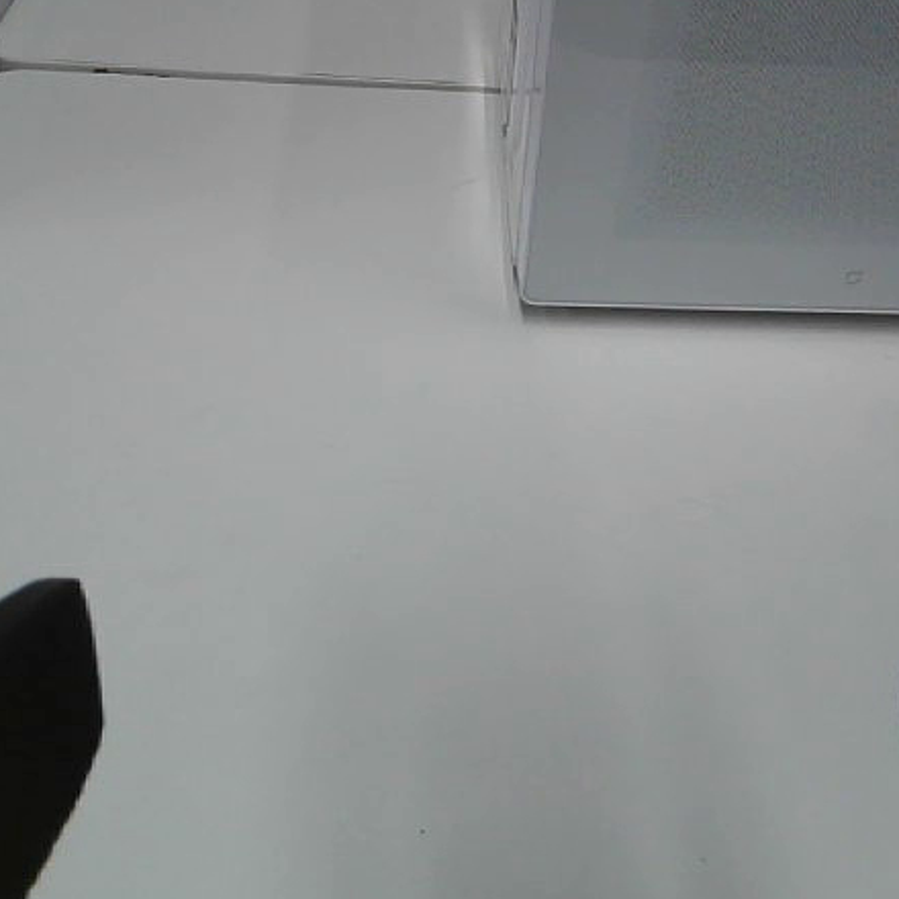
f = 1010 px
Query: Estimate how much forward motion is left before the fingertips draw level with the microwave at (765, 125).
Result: Roughly 14.5 inches
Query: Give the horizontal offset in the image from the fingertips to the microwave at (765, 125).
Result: Right: 4.8 inches
